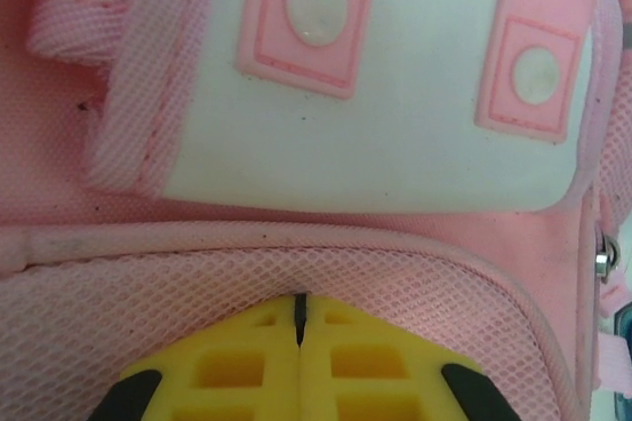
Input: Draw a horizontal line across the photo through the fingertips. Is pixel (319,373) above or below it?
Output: Pixel (319,373) appears below the fingertips in the photo.
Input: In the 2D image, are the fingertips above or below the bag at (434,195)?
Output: In the 2D image, the fingertips are below the bag at (434,195).
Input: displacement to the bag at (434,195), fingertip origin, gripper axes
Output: 0.027 m right, 0.024 m up and 0.011 m forward from the fingertips.
